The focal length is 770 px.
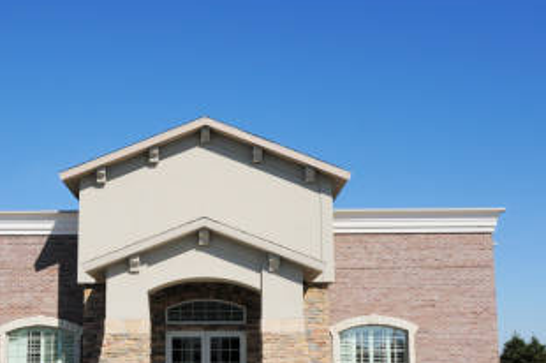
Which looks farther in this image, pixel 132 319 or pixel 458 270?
pixel 458 270

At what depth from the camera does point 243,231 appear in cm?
2050

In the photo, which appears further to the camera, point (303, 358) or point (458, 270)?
point (458, 270)

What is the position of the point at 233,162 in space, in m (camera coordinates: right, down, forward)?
(-1.16, -0.53, 22.42)

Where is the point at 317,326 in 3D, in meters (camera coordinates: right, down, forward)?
(1.26, 4.11, 21.80)

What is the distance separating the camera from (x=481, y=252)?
81.4 ft

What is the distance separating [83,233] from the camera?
71.0 feet

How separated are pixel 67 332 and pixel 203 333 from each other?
4.48 meters

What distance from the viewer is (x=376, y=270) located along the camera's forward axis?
24.4m

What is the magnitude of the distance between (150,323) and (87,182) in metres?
4.50

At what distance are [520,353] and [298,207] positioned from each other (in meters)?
9.38

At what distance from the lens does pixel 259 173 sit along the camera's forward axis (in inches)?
882

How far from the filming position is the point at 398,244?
24672 millimetres

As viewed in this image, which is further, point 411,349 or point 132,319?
point 411,349

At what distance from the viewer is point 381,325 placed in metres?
24.1

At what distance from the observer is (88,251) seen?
70.5 feet

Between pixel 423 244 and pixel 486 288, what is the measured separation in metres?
2.37

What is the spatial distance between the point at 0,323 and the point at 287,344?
30.8 feet

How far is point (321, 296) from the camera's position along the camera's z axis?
22136mm

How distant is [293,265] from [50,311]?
26.8 ft

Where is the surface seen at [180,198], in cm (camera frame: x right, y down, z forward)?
(-265, 48, 2197)
